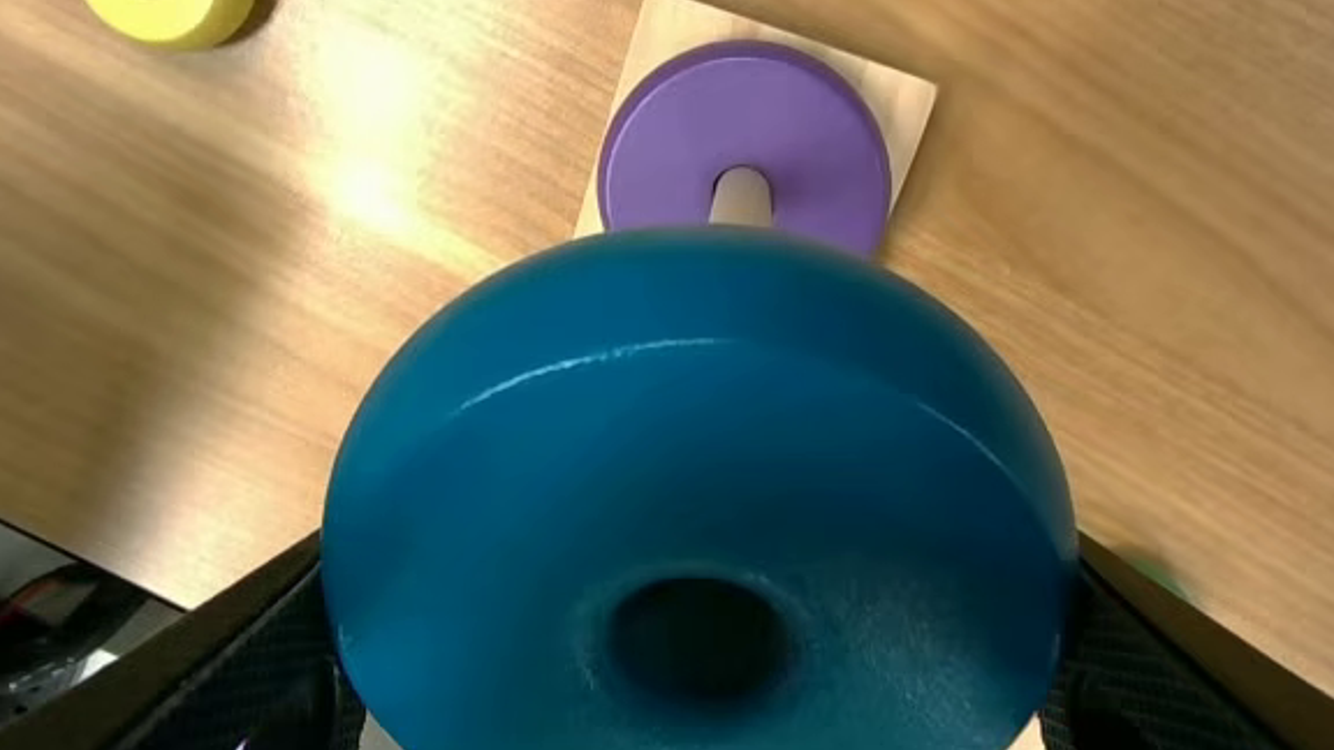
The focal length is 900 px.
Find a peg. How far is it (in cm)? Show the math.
Pixel: (742, 195)
Opposite edges: (713, 195), (771, 199)
Size in the image = sqrt((771 - 713)**2 + (199 - 195)**2) = 58 px
True size ~ 1.4 cm
Depth = focal length * true size / size in the image = 900 * 1.4 / 58 = 21.7 cm
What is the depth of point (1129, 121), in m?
0.260
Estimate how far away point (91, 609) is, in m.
0.342
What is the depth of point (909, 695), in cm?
8.4
